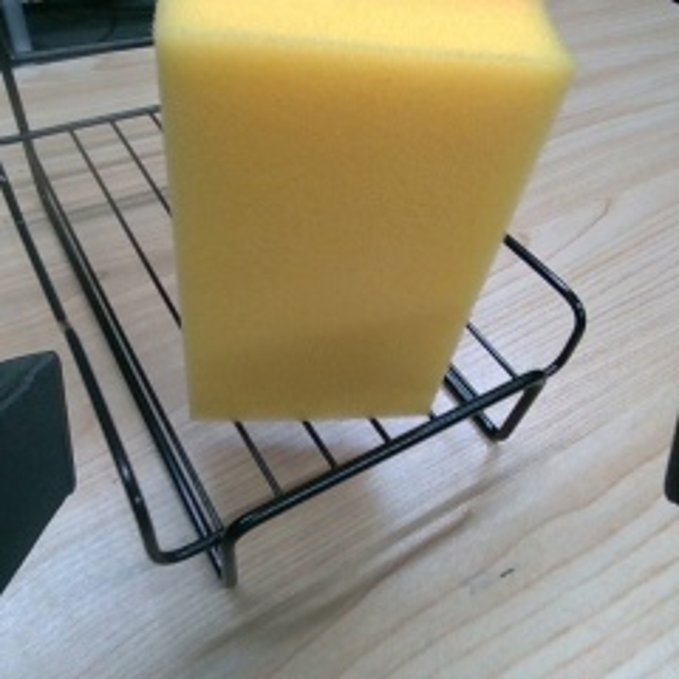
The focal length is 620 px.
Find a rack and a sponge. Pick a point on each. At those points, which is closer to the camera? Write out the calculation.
Rack: pixel (91, 162), depth ≈ 29.6 cm
Sponge: pixel (360, 111), depth ≈ 10.3 cm
Compare the depths: 10.3 < 29.6
Closer to the camera: sponge
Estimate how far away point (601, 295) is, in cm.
27.5
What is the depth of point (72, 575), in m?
0.178
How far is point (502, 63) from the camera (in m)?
0.099
